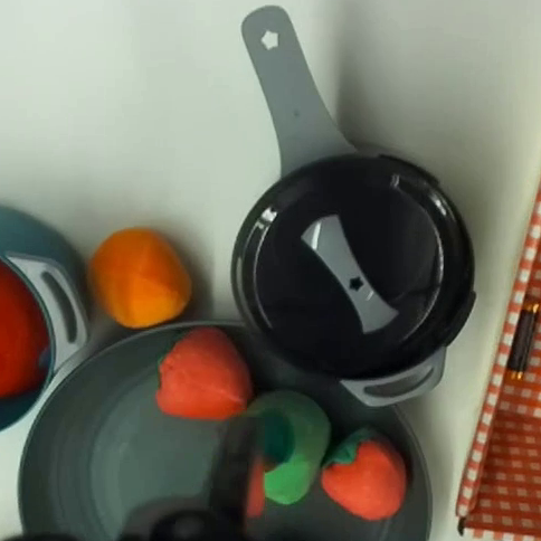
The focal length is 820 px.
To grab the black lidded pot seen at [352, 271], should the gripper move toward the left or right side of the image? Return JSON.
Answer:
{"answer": "right"}
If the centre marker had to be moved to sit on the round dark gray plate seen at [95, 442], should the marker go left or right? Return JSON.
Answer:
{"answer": "left"}
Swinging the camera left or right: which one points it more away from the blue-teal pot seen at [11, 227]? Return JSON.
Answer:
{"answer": "right"}
